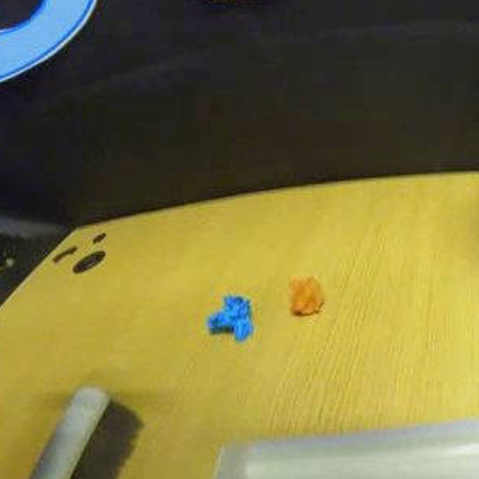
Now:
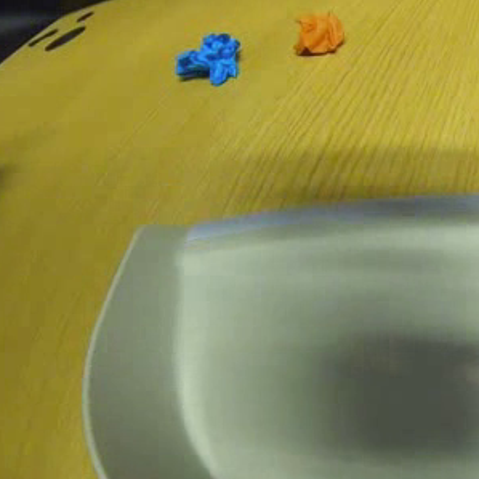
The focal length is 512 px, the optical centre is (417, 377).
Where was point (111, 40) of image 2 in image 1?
[136, 276]
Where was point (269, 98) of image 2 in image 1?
[281, 356]
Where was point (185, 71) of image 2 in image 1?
[214, 328]
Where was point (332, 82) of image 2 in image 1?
[321, 340]
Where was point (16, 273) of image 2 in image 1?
[118, 476]
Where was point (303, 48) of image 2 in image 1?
[297, 310]
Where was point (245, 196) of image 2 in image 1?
[282, 430]
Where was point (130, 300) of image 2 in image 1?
out of view
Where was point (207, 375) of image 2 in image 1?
out of view
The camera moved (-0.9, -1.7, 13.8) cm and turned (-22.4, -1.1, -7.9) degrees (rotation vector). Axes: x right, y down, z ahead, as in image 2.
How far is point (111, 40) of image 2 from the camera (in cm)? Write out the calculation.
Same point in image 1: (136, 276)
Lens distortion: too large to triangulate
Estimated depth ≈ 30.8 cm
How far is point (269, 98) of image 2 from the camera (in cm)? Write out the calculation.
Same point in image 1: (281, 356)
Lens distortion: too large to triangulate
Estimated depth ≈ 23.4 cm
